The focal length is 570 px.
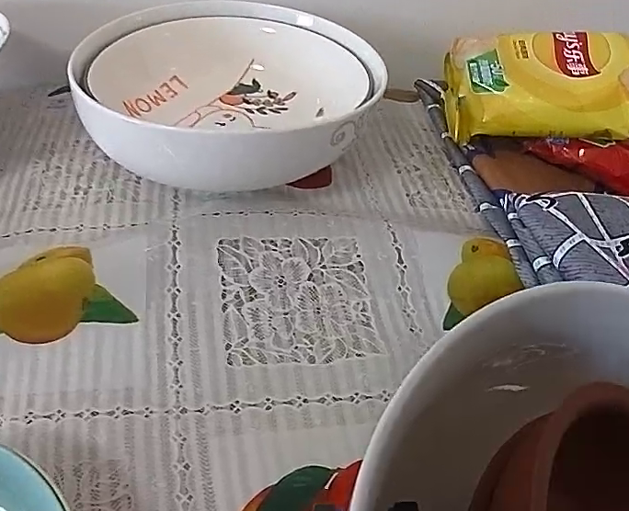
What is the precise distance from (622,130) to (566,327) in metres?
0.32

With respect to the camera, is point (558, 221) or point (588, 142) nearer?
point (558, 221)

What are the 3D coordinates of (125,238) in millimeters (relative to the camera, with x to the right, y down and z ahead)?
(-103, -12, 299)

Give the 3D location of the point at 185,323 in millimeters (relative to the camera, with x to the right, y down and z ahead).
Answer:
(-63, 32, 272)

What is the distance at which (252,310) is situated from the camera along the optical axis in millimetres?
286

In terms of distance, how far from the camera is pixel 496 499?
91mm

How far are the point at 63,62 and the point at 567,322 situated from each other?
43.7 cm

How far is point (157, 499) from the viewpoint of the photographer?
20.8 centimetres

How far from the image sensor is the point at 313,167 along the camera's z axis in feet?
1.06

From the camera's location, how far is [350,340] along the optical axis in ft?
0.92

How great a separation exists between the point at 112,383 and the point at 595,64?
1.275 ft

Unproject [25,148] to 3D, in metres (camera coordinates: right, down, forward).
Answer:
(-0.200, -0.083, 0.356)

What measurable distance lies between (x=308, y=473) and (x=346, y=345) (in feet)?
0.24

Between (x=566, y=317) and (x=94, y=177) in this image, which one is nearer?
(x=566, y=317)

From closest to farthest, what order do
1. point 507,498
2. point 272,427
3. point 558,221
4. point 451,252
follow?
point 507,498
point 272,427
point 558,221
point 451,252

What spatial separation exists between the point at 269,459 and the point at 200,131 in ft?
0.51

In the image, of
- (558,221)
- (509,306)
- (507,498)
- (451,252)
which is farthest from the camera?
(451,252)

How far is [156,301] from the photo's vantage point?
277 mm

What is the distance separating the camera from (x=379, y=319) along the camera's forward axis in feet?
0.97

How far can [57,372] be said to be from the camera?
0.24 m

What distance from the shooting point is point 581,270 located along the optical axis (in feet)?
0.92

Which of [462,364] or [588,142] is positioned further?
[588,142]
